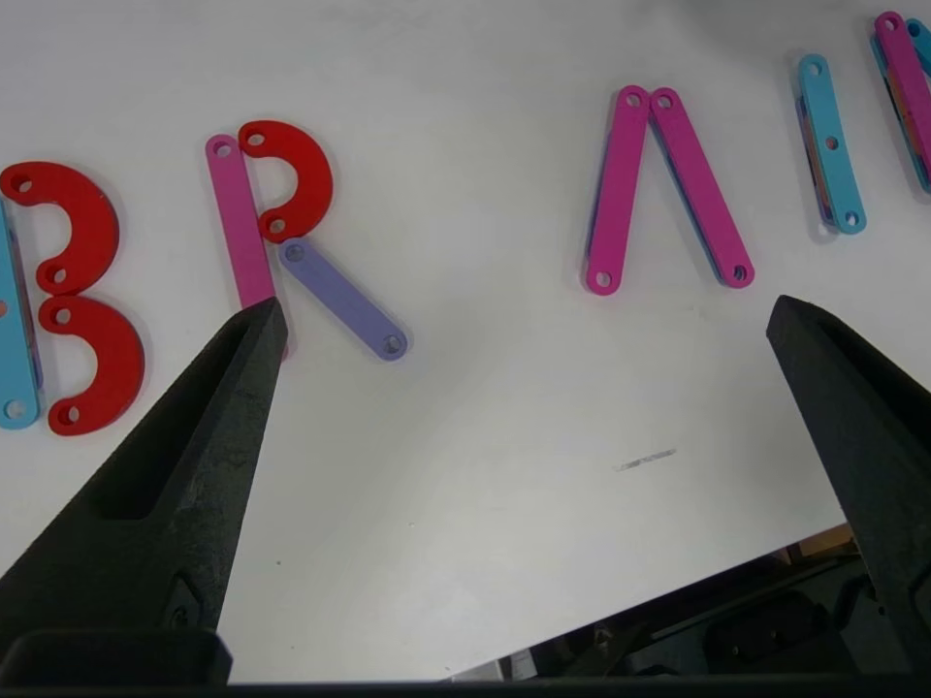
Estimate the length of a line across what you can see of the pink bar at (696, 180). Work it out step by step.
True size ≈ 13.3 cm
Endpoints: (657, 89), (743, 287)
Size in the image = √((743 − 657)² + (287 − 89)²) = 216 px
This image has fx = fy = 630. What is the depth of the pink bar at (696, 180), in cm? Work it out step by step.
Depth = focal length × true size ÷ size in the image = 630 × 13.3 ÷ 216 = 38.8 cm
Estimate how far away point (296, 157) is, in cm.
34.7
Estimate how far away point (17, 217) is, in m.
0.323
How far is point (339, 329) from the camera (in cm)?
34.2
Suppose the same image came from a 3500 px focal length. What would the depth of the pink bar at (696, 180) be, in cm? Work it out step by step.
Depth = focal length × true size ÷ size in the image = 3500 × 13.3 ÷ 216 = 215.5 cm
